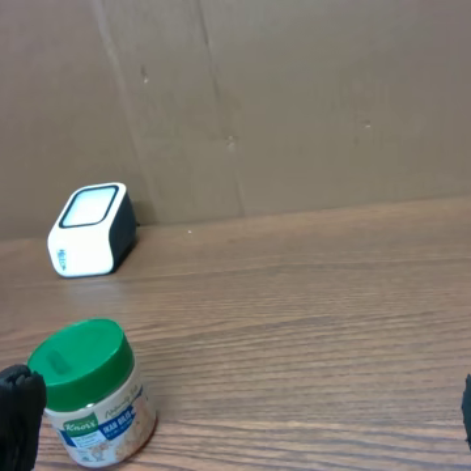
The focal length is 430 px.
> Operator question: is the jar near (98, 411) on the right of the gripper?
No
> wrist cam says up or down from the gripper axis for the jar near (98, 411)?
down
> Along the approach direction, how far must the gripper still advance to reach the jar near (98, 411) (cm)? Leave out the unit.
12.9
